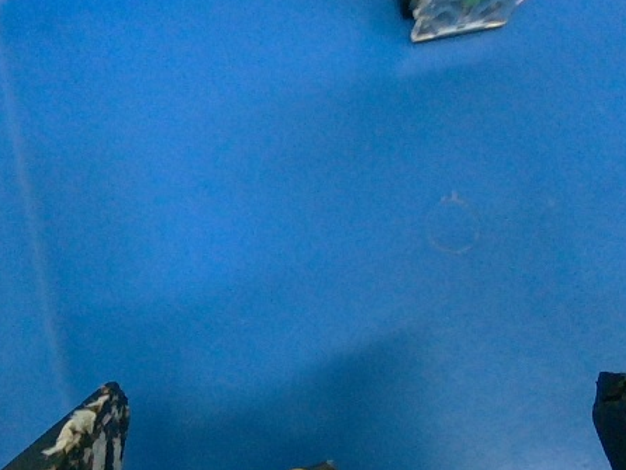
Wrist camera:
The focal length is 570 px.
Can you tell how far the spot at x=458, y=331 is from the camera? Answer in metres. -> It's 0.151 metres away.
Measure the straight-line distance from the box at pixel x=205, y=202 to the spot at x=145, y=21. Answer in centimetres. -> Best guess: 6.0 centimetres.
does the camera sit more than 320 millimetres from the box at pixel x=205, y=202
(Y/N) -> N
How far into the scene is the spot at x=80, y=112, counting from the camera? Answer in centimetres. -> I'd estimate 16.1 centimetres.
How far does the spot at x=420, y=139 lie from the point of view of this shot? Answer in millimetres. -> Depth: 169 millimetres.
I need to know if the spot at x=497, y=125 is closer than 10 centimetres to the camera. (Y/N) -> N
